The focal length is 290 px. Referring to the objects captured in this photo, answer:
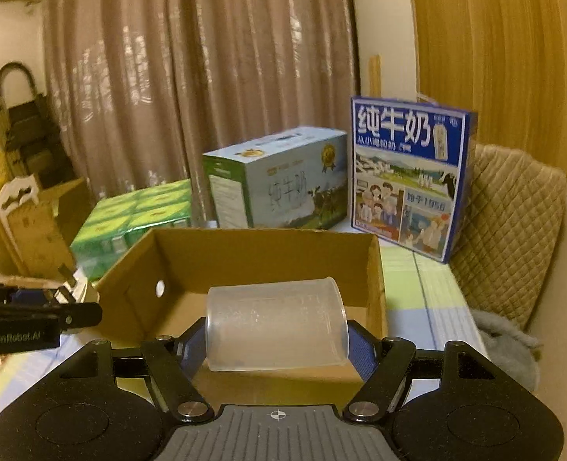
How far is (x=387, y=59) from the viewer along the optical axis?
67.8 centimetres

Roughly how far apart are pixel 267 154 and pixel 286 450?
444 millimetres

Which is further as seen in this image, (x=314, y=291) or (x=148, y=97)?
(x=148, y=97)

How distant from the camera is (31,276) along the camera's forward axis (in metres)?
1.040

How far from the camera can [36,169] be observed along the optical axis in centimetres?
129.6

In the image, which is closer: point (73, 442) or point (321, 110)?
point (73, 442)

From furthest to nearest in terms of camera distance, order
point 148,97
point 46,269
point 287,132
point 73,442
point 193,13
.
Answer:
point 148,97 > point 193,13 > point 46,269 > point 287,132 > point 73,442

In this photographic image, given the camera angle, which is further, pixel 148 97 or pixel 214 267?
pixel 148 97

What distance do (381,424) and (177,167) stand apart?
1671 mm

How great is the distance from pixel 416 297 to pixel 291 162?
303mm

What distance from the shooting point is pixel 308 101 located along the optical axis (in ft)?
4.154

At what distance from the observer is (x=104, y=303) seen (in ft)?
1.031

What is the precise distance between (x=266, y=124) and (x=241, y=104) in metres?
0.183

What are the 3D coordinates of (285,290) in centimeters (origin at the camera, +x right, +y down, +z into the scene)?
(0.1, 2.9, 14.0)

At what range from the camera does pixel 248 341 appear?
0.398 feet

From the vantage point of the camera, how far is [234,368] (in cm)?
12.0

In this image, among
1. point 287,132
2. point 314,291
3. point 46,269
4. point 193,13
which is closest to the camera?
point 314,291

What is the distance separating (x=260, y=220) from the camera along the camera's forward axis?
0.477 metres

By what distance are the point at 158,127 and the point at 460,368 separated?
165.0 cm

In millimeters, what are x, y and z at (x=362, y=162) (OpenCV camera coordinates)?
(152, -133, 542)

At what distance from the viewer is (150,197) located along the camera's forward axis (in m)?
0.630

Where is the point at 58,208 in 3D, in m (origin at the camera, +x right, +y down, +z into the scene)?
(-0.896, -0.112, 0.917)

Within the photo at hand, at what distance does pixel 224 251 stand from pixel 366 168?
0.314 metres
